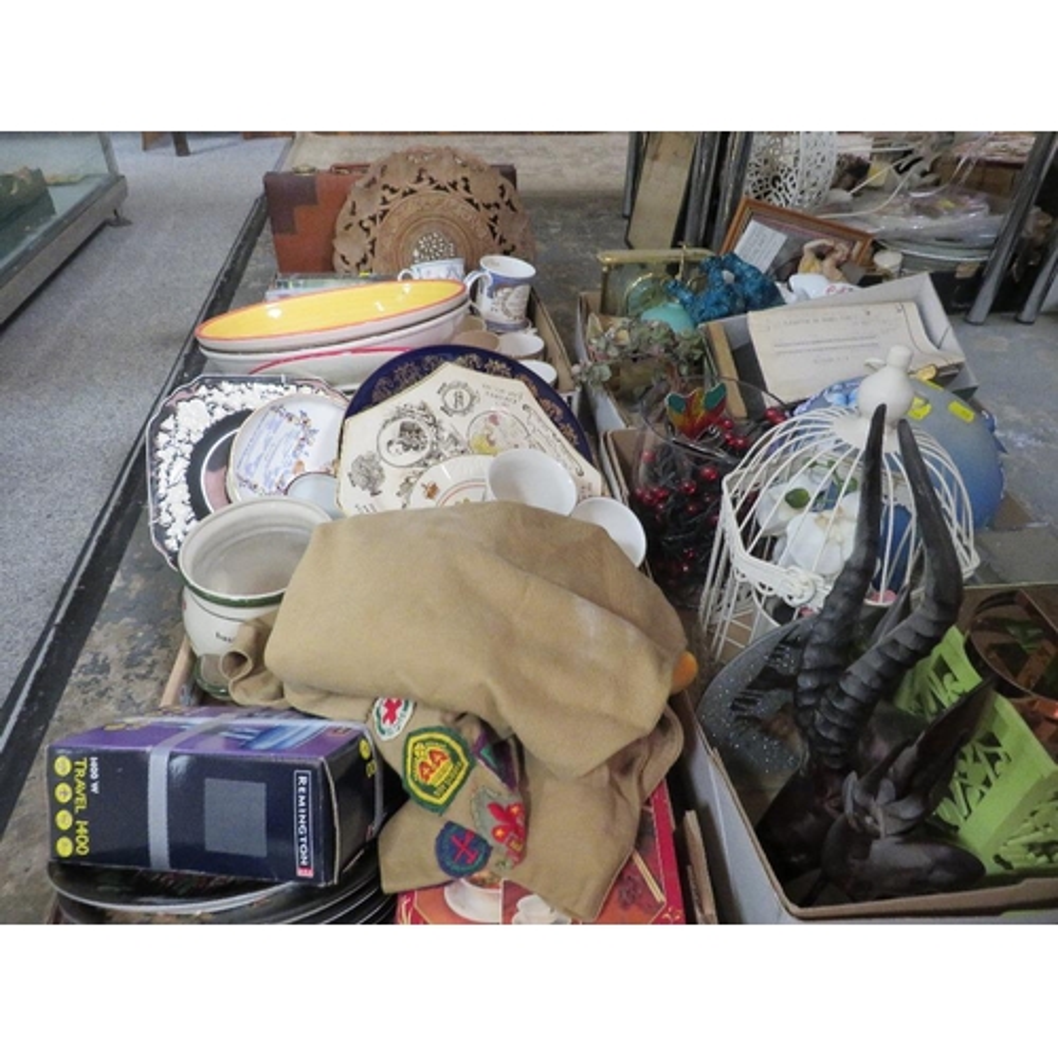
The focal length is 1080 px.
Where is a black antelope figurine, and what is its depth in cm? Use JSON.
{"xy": [860, 720], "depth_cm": 74.4}
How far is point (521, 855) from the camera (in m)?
0.785
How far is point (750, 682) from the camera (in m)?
0.883
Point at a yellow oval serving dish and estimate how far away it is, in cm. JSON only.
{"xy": [331, 316], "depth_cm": 128.8}
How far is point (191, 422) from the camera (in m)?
1.145
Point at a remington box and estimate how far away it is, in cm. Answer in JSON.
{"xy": [216, 792], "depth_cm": 72.6}
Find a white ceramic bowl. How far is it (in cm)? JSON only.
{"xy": [339, 354], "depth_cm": 119.4}
